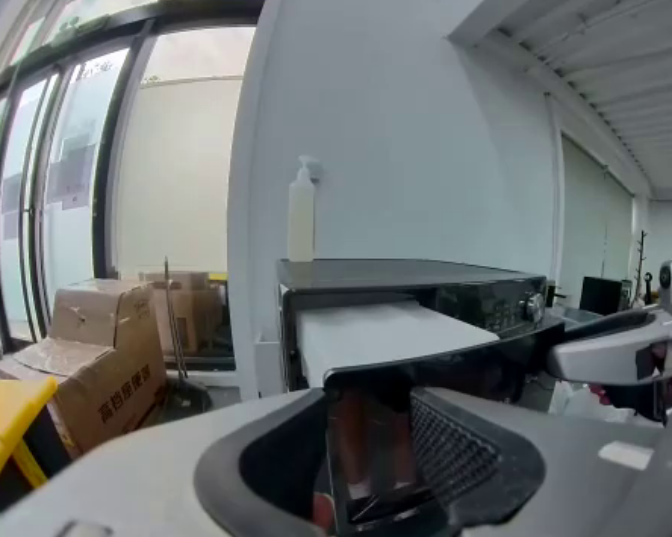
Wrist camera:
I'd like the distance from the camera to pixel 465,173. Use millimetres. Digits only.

1147

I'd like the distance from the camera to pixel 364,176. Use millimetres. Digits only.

1061

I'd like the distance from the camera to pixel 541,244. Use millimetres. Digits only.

1318

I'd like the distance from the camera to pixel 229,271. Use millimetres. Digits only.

995

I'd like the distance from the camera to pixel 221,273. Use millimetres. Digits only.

1298

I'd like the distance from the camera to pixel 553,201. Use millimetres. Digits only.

1314

